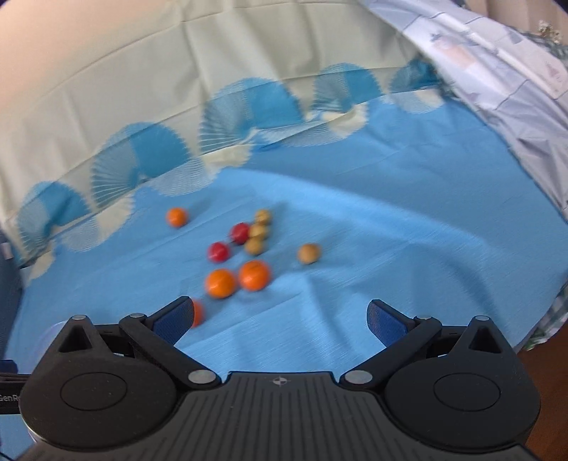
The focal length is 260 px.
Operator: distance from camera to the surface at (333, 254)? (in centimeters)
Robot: 33.0 centimetres
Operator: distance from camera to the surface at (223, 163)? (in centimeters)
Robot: 54.1 centimetres
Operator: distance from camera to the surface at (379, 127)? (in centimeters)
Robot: 52.6 centimetres
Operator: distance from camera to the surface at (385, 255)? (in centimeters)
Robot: 30.9 centimetres
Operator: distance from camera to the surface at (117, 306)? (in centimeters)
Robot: 35.2 centimetres
